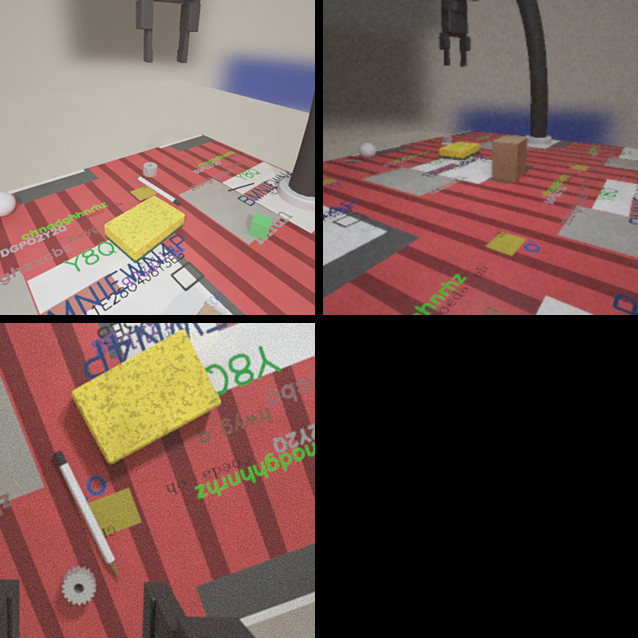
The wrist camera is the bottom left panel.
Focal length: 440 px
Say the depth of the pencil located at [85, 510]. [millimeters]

Roughly 392 millimeters.

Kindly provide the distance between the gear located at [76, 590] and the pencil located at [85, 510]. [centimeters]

Roughly 7.4 centimeters.

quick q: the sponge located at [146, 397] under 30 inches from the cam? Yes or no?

Yes.

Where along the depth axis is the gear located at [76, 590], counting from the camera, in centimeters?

Roughly 38.9 centimeters.

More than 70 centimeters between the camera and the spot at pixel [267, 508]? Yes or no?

No.

